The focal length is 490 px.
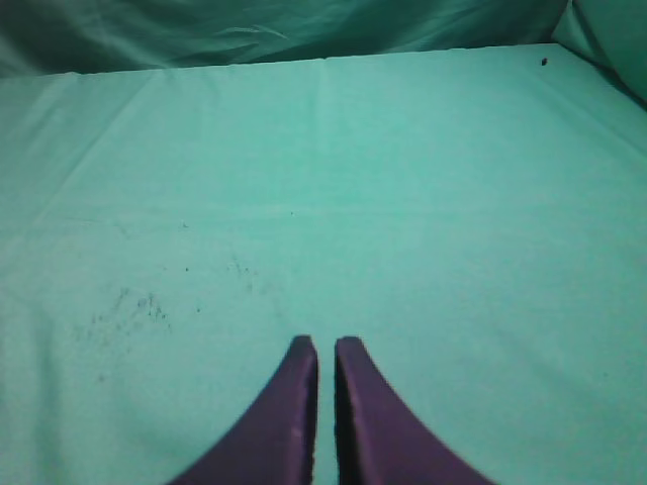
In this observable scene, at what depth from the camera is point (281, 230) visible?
373mm

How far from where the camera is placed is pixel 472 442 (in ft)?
0.764

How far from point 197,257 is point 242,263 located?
1.39 inches

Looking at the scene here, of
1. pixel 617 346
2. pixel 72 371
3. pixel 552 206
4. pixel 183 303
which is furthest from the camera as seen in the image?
pixel 552 206

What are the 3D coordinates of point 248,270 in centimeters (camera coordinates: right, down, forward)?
(-5.4, 3.2, 34.2)

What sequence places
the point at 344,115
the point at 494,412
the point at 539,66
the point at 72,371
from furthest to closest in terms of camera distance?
the point at 539,66 > the point at 344,115 > the point at 72,371 > the point at 494,412

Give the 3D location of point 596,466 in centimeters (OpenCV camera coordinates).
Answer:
(11.9, 10.6, 21.9)

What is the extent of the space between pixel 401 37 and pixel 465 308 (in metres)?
0.460

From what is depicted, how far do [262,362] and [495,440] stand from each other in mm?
126

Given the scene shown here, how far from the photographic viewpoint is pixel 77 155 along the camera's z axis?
19.92 inches

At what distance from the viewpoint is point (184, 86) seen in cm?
62.6

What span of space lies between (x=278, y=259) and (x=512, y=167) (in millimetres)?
209

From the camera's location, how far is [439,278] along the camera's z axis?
318 millimetres

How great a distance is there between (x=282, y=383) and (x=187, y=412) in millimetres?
192

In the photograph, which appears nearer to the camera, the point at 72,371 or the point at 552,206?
the point at 72,371

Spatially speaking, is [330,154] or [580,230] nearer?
[580,230]

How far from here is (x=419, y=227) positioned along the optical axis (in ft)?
1.183

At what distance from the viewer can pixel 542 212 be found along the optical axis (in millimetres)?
360

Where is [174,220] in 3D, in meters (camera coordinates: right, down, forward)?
(-0.121, -0.003, 0.398)

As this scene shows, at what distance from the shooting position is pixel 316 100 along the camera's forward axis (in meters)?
0.553

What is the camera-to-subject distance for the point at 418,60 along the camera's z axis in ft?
2.016

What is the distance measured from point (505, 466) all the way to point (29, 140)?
0.552 m

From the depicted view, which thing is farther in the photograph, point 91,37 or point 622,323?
point 91,37
